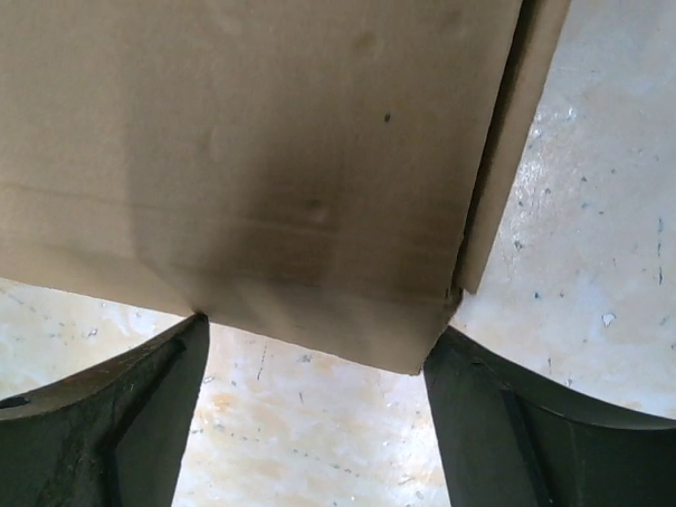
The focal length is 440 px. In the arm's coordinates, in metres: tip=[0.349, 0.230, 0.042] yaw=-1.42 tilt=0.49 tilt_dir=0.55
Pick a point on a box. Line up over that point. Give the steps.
Box: pixel (284, 168)
Spot straight below the gripper: (309, 330)
Error right in the picture ≈ -0.005 m
Error up in the picture ≈ 0.056 m
Picture right, in the arm's axes = (cos(yaw), sin(yaw)) = (cos(-1.42), sin(-1.42)) = (0.150, -0.989)
Picture up, in the arm's axes = (-sin(yaw), cos(yaw)) = (0.989, 0.150)
Move = error right × picture right + error up × picture up = -0.005 × (0.150, -0.989) + 0.056 × (0.989, 0.150) = (0.055, 0.013) m
Goal = tip + move = (0.349, 0.230) + (0.055, 0.013) = (0.404, 0.243) m
Length of the move = √(0.055² + 0.013²) = 0.057 m
Already lined up (within 0.02 m)? 0.057 ≥ 0.02, so no
